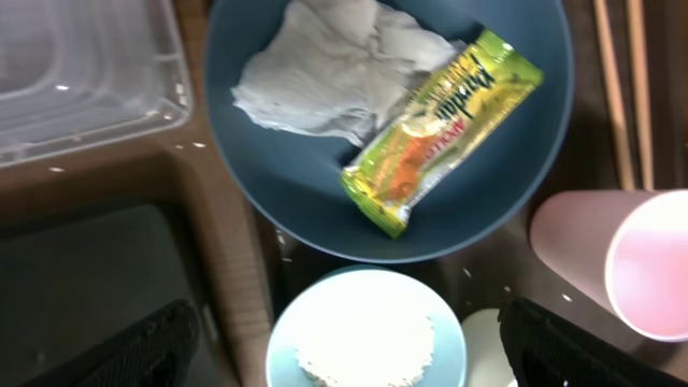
[request] If the image is split into two equal columns numbered 0 and 1 from the left, which holds the snack wrapper, column 1 or column 0?
[reply] column 1
[request] Is it true or false that the snack wrapper lies on the side of the white tissue opposite the left?
[reply] true
